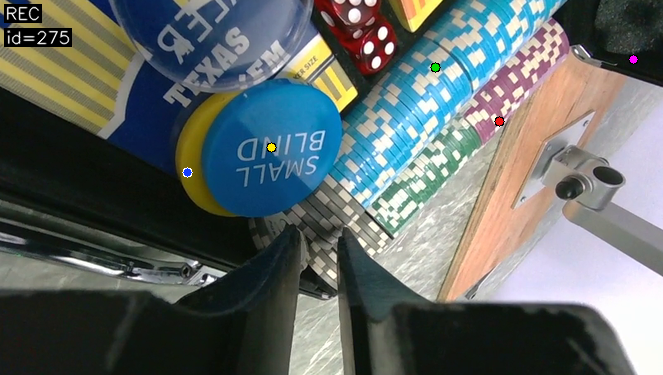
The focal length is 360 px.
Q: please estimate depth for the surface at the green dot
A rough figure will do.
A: Approximately 0.14 m.
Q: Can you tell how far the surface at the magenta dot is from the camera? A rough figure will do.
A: 0.19 m from the camera.
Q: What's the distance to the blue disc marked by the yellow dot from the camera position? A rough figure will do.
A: Looks like 0.11 m.
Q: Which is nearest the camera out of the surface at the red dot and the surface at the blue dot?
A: The surface at the blue dot.
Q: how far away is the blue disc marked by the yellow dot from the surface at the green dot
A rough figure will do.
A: 0.08 m
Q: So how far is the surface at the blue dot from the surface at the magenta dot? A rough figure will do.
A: Estimated: 0.23 m.
